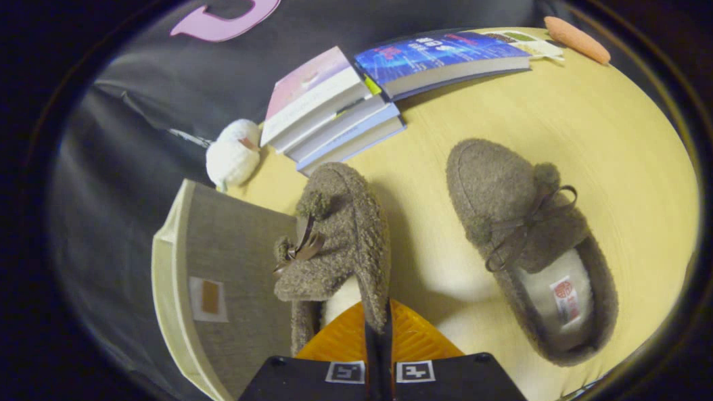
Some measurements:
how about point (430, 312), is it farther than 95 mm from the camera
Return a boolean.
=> true
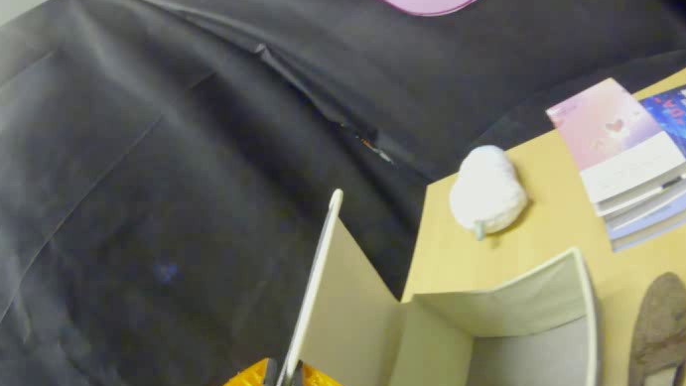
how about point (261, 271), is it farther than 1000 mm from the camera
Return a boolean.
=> false
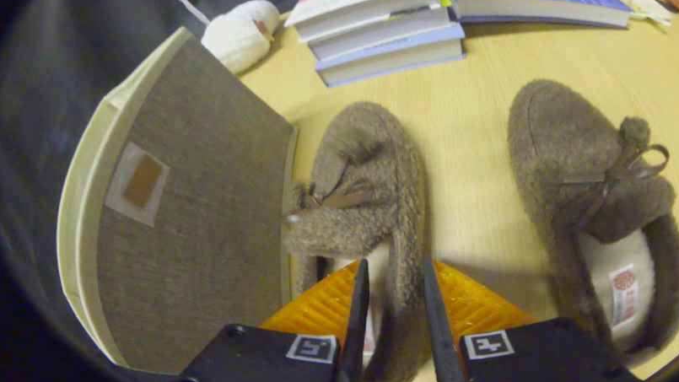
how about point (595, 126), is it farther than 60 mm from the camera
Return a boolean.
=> true
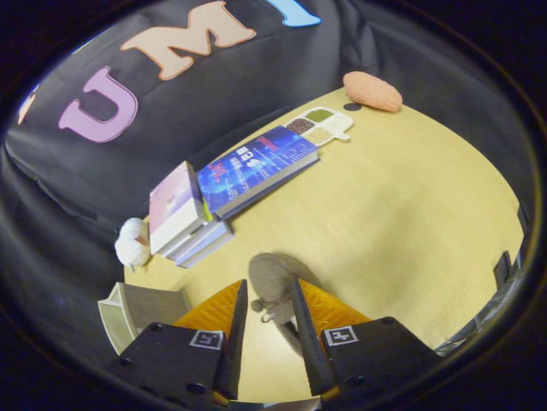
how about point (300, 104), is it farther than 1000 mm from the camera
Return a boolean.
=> false
